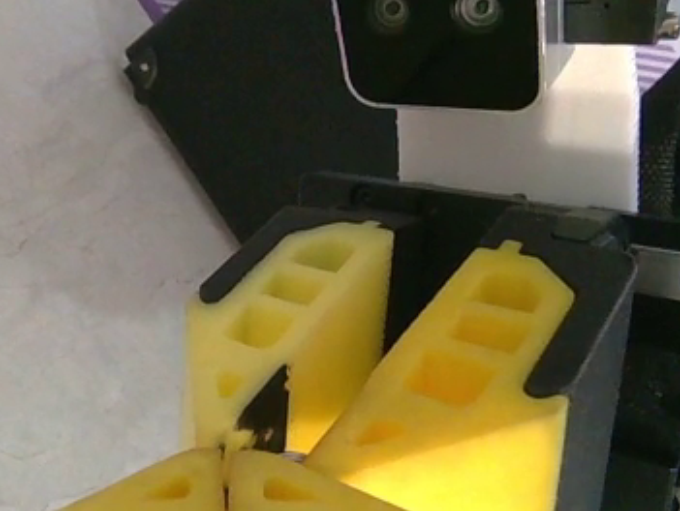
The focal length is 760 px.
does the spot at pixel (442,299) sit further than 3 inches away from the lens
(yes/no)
yes

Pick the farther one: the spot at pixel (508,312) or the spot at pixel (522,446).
spot at pixel (508,312)

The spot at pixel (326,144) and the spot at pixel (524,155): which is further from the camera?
spot at pixel (326,144)

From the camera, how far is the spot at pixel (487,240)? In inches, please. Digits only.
5.6

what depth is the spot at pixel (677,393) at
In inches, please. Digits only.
6.1

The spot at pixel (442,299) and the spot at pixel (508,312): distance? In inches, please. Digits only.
0.4

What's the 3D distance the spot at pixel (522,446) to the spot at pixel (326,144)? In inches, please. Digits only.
18.0

